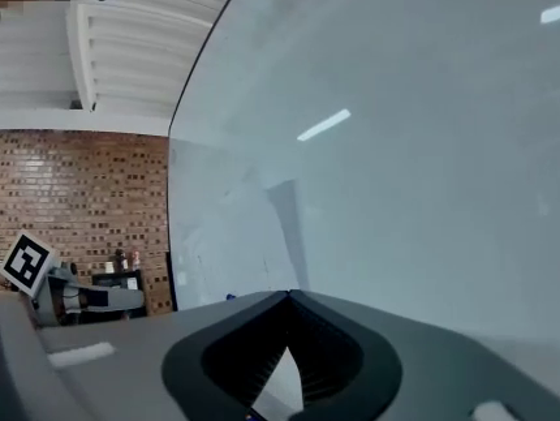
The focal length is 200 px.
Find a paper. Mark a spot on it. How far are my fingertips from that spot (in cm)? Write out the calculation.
Where the fingertips would meet: pixel (276, 288), depth ≈ 10.7 cm
Paper: pixel (289, 219), depth ≈ 18.3 cm
Ahead = object depth - fingertip depth = 18.3 - 10.7 = 7.6 cm
Right of the fingertips ≈ 0.8 cm
Down from the fingertips ≈ -3.0 cm
Straight-line distance = √(ahead² + right² + down²) = √(7.6² + 0.8² + (-3.0)²) = 8.2 cm
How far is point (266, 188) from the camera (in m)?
0.21
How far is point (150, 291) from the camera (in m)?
1.52
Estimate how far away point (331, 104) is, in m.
0.15
